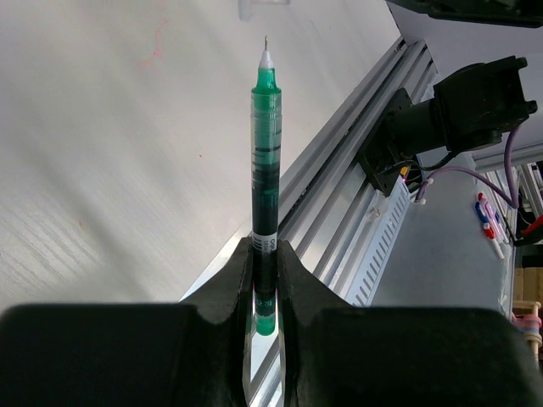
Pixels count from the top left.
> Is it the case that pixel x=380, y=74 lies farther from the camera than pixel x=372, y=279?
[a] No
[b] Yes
[b] Yes
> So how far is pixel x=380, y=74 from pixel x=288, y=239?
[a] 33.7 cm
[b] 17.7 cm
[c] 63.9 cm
[a] 33.7 cm
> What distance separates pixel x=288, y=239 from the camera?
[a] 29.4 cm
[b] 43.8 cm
[a] 29.4 cm
